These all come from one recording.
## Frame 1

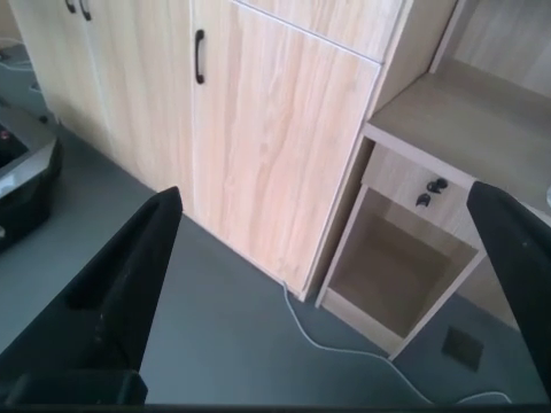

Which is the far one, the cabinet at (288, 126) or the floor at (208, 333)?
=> It would be the floor.
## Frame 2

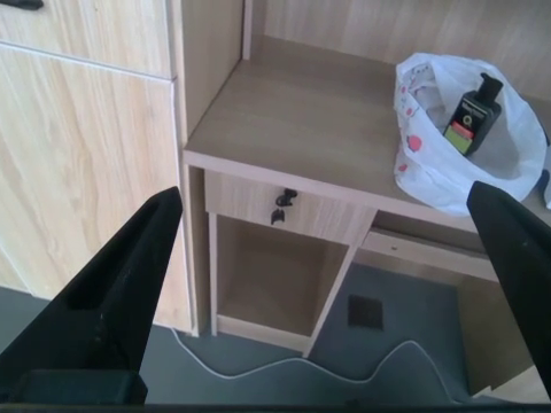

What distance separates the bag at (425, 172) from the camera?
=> Looks like 49.4 centimetres.
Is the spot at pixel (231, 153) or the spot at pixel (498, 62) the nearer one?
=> The spot at pixel (231, 153), by the look of it.
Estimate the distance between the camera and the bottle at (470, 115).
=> Its depth is about 56.9 centimetres.
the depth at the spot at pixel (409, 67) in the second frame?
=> I'd estimate 56.4 centimetres.
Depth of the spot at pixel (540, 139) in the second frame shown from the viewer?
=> Around 53.7 centimetres.
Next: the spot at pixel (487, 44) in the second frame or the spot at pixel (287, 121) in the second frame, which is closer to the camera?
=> the spot at pixel (287, 121) in the second frame
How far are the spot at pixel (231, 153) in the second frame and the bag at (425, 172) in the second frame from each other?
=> Around 26.2 centimetres, point to point.
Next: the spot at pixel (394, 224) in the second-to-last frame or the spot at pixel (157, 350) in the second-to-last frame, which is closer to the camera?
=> The spot at pixel (157, 350) in the second-to-last frame is nearer the lens.
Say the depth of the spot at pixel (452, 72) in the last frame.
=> Looks like 60.3 centimetres.
